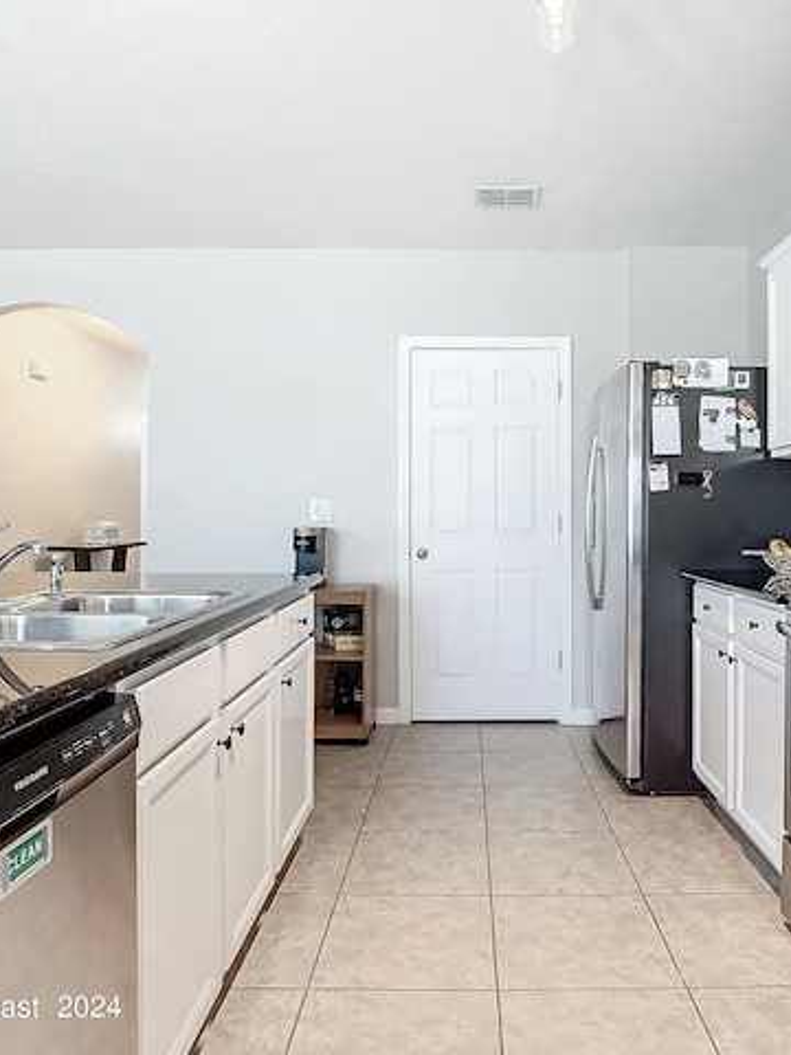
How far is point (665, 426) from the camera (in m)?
3.111
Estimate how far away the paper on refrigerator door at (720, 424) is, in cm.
313.7
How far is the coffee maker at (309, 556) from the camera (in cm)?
402.0
